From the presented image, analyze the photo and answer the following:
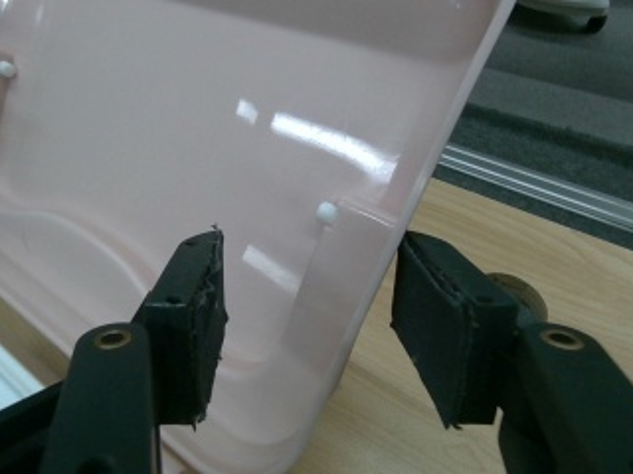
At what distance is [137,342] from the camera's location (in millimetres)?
63

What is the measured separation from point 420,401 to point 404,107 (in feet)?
0.62

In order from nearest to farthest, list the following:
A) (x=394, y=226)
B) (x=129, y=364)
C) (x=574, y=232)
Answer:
(x=129, y=364) < (x=394, y=226) < (x=574, y=232)

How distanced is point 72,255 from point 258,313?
86mm

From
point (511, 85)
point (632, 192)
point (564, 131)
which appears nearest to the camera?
point (632, 192)

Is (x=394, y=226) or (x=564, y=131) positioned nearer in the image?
(x=394, y=226)

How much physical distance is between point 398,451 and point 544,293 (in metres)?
0.14

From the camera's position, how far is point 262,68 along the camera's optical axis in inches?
5.63

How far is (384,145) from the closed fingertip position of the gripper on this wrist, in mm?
38

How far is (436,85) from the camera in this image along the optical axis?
4.41 inches

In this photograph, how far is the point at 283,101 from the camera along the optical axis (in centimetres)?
13.8

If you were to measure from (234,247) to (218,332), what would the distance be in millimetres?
62

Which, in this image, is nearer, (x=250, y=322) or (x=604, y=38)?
(x=250, y=322)

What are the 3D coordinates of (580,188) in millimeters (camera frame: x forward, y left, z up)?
(1133, -653, 121)

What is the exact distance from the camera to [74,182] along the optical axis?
177 millimetres

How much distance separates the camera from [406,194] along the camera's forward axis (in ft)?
0.36

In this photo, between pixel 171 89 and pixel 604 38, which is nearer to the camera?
pixel 171 89

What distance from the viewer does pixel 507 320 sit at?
0.237ft

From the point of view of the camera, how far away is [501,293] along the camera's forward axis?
0.08 metres

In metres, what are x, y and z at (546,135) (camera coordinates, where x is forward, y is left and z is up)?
(1.249, -0.632, 0.282)

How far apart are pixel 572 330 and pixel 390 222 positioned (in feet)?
0.14

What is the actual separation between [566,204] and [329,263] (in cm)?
116.4

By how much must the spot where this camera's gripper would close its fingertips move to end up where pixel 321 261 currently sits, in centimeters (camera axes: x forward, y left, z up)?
(0.4, -0.3, 0.0)

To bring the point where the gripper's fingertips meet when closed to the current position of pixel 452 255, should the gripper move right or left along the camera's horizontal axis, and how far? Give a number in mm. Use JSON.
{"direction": "right", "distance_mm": 29}

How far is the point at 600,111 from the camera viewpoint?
1293mm

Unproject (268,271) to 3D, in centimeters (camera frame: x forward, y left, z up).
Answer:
(14.1, 1.6, -1.1)

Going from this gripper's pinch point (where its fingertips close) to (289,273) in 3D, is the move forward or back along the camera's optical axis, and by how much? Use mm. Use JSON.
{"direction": "forward", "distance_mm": 23}
